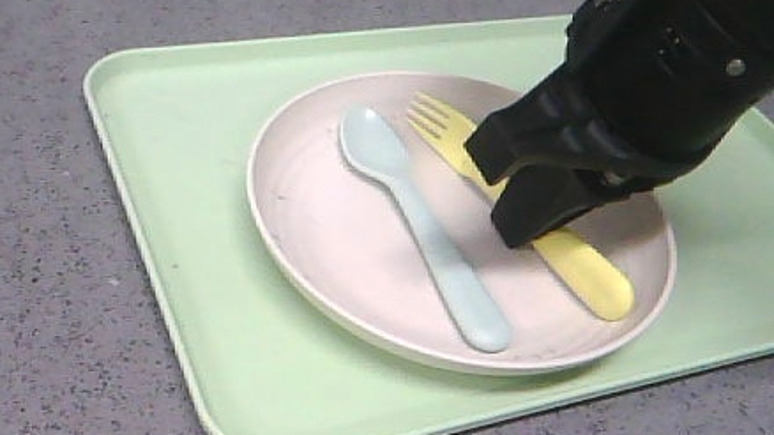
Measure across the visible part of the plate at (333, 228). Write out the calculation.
True span ≈ 19.3 cm
Edges: (286, 104), (615, 349)
Span in pixels = √((615 − 286)² + (349 − 104)²) = 410 px
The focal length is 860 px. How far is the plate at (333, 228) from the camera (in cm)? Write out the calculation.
Depth = focal length × true span ÷ span in pixels = 860 × 19.3 ÷ 410 = 40.5 cm
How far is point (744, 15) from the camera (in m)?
0.276
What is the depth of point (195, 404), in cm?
32.2
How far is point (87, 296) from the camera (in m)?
0.366
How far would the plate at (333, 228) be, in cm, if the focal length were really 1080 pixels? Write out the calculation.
Depth = focal length × true span ÷ span in pixels = 1080 × 19.3 ÷ 410 = 50.8 cm
